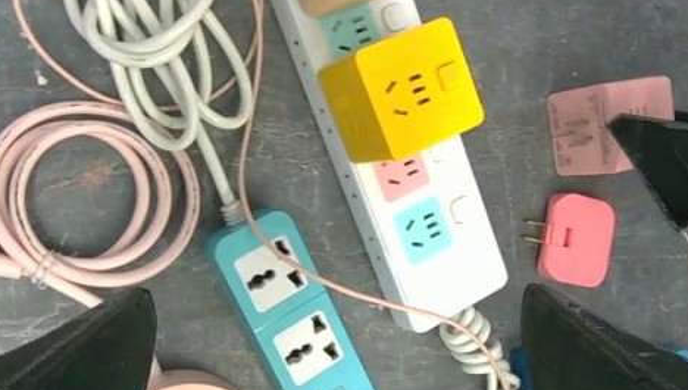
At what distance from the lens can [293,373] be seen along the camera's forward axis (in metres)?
0.360

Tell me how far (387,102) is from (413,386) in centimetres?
20.7

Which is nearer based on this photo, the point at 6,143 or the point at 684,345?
the point at 6,143

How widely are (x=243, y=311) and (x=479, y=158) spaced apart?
0.657 feet

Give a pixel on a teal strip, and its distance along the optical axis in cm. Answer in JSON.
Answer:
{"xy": [299, 339], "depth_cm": 36.1}

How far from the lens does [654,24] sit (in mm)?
513

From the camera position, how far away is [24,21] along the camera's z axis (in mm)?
313

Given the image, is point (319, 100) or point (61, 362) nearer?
point (61, 362)

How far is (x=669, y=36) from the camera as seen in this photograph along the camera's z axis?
51.9 cm

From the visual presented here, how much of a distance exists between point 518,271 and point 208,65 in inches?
10.26

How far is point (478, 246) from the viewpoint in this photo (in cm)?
41.0

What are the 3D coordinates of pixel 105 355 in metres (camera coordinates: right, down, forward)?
(-0.045, 0.030, 0.117)

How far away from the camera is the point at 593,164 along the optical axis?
0.438 metres

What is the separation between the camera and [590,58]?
1.593 ft

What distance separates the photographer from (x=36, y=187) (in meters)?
0.335

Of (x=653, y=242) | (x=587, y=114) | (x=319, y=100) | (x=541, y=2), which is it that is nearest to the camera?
(x=319, y=100)

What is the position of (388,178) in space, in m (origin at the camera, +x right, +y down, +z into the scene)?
(0.027, -0.009, 0.384)

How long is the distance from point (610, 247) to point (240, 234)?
0.305 metres
